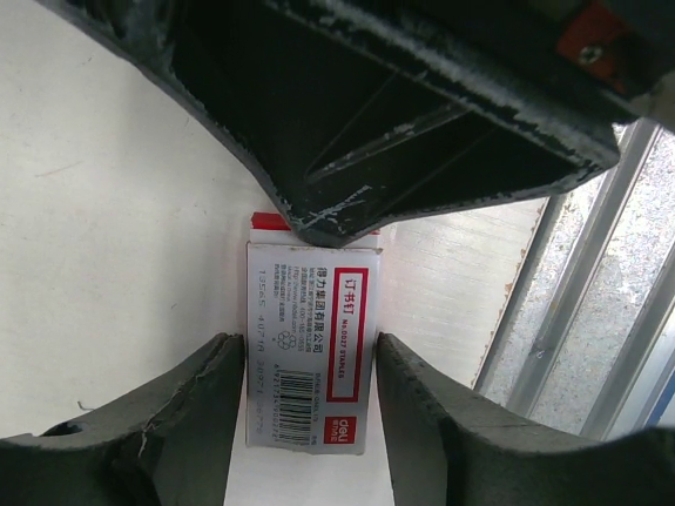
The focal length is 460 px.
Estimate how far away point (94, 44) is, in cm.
13.0
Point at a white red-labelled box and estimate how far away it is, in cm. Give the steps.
Pixel: (312, 296)
Opposite edges: (248, 331), (375, 337)
Span in pixels = sqrt((375 - 248)^2 + (337 - 331)^2) = 127 px
Physical span ≈ 3.8 cm
Distance from the camera = focal length * physical span / span in pixels = 460 * 3.8 / 127 = 13.8 cm
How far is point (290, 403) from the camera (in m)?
0.142
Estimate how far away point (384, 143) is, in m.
0.077
